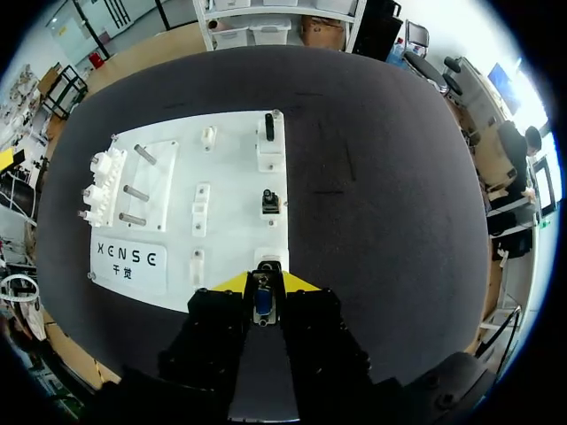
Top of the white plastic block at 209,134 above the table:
21 mm.
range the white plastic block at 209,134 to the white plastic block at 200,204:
87 mm.
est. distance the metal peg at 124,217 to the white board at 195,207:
82 mm.
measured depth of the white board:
194 mm.
